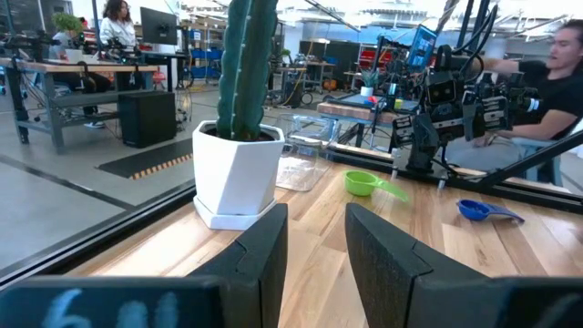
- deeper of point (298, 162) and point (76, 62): point (76, 62)
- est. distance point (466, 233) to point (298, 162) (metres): 0.39
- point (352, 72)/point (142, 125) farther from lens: point (352, 72)
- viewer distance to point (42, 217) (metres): 2.01
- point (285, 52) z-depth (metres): 4.76
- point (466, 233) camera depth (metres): 0.50
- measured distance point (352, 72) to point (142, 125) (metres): 3.16
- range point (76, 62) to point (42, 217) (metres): 1.88
